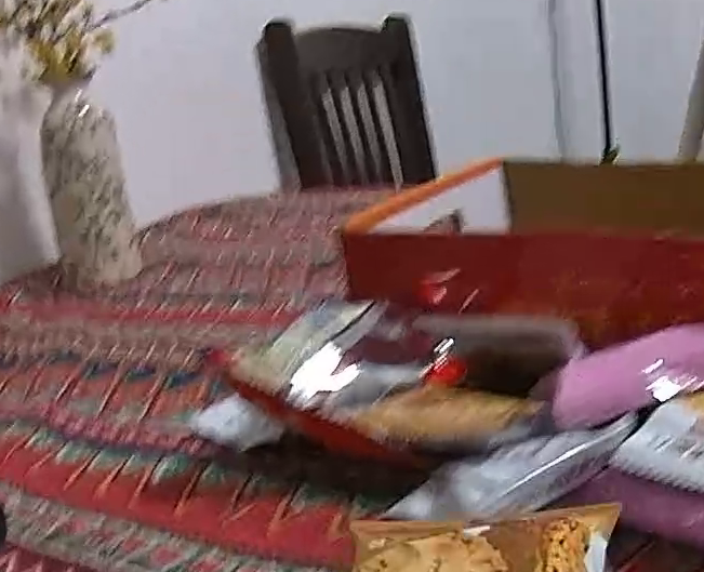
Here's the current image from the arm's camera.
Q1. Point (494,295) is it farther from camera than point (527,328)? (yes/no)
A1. yes

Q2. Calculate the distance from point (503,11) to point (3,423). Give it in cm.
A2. 156.4 centimetres

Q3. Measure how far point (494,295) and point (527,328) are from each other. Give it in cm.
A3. 5.8 centimetres

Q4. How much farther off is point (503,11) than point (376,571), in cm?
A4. 159.5 centimetres

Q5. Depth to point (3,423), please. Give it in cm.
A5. 42.7 centimetres

